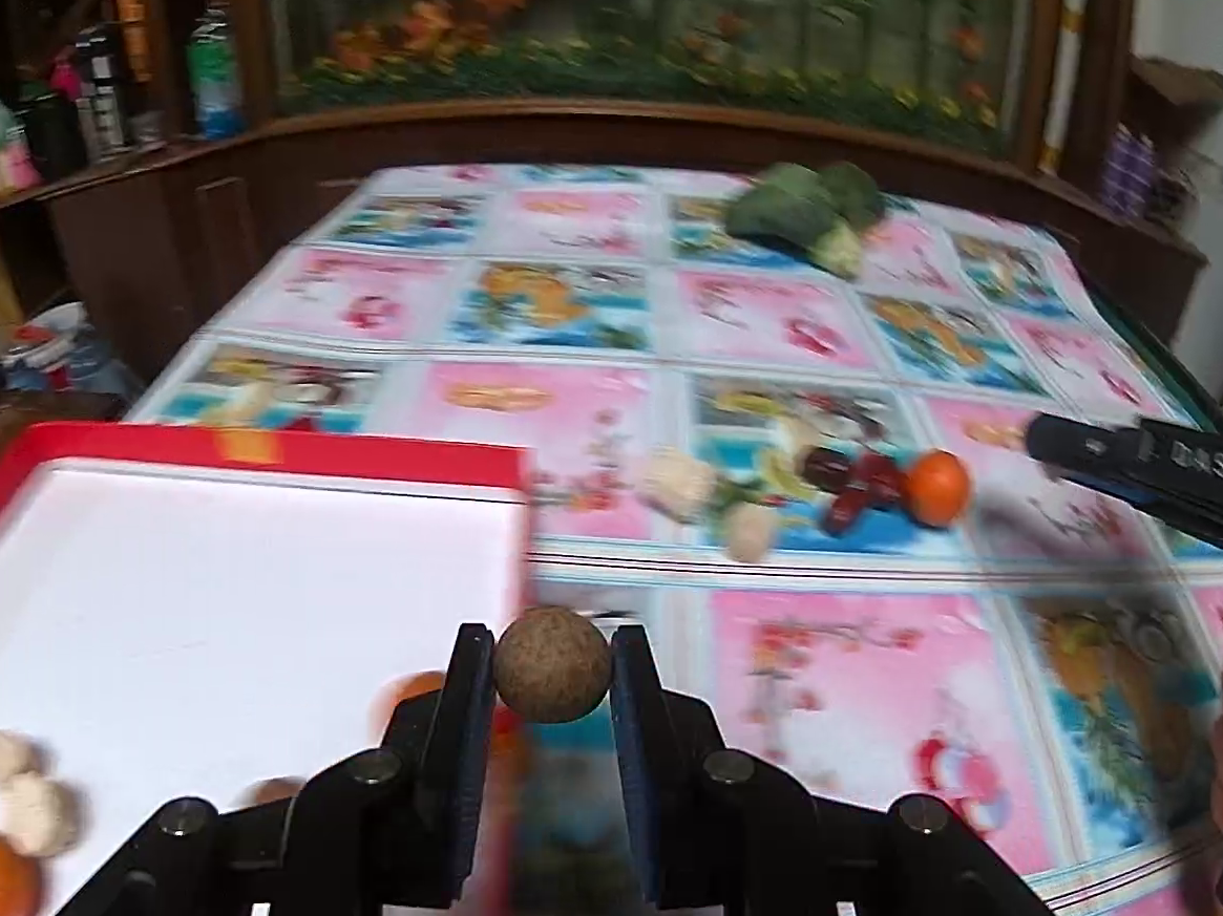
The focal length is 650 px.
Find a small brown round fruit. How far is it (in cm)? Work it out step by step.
Location: (549, 658)
Edges: (552, 605), (552, 722)
Apparent span = 722 - 605 = 117 px
Physical span ≈ 2.1 cm
Distance from the camera = focal length * physical span / apparent span = 650 * 2.1 / 117 = 11.7 cm
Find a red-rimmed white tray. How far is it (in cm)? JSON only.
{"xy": [193, 611], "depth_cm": 21.5}
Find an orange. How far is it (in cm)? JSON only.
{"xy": [934, 488], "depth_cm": 24.5}
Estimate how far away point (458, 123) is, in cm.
117.3
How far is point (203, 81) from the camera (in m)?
1.089
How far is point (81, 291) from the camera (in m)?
1.314
